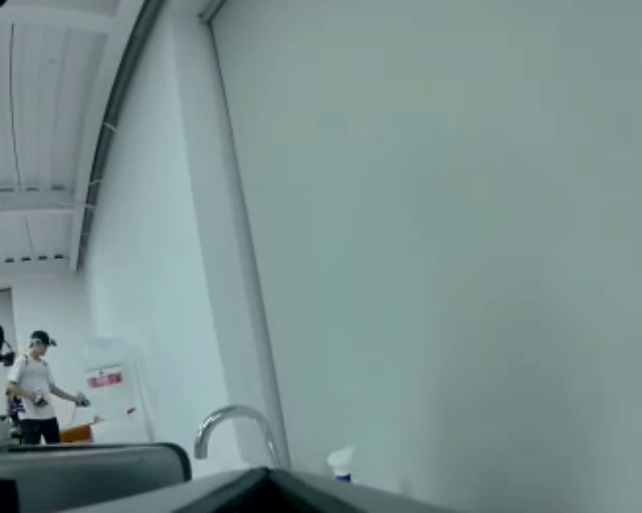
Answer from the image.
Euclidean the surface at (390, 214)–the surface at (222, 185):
57.2 centimetres
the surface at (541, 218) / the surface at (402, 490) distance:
57.2 centimetres
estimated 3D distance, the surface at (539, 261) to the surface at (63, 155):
290.5 centimetres
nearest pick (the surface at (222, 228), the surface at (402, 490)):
the surface at (402, 490)
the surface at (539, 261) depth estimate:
40.3 centimetres
